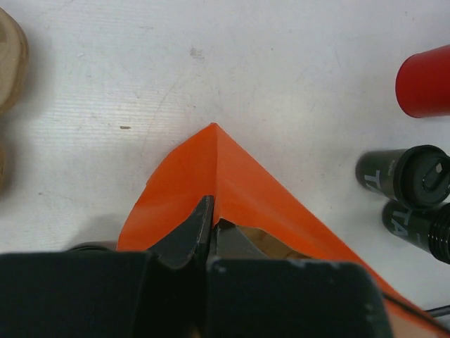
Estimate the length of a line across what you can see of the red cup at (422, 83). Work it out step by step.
Actual size ~ 9.7 cm
Opposite edges: (422, 53), (422, 117)
Apparent size = 117 - 53 = 64 px
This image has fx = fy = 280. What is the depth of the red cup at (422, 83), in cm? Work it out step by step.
Depth = focal length * actual size / apparent size = 280 * 9.7 / 64 = 42.4 cm
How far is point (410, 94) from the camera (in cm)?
42.8
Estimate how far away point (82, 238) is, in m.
0.339
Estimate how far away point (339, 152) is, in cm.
43.1
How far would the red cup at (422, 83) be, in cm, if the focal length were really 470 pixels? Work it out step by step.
Depth = focal length * actual size / apparent size = 470 * 9.7 / 64 = 71.2 cm
